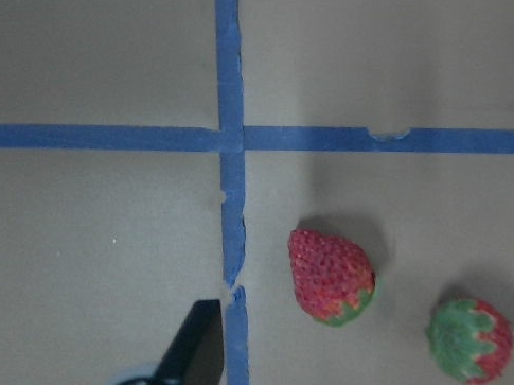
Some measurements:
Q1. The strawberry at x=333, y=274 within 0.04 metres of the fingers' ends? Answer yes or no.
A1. yes

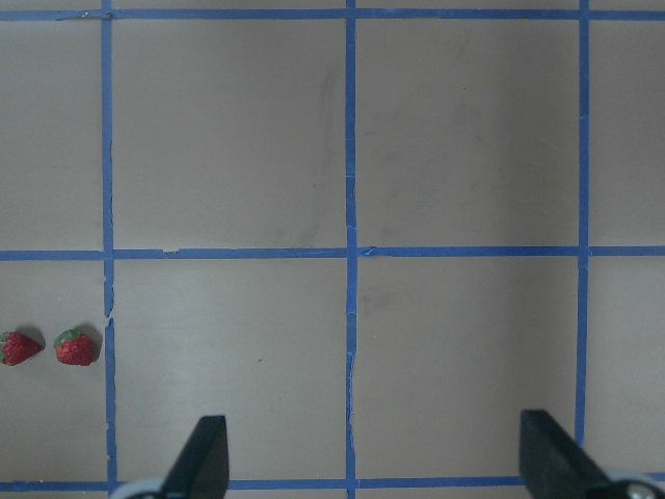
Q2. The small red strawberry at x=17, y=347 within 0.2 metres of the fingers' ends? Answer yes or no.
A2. no

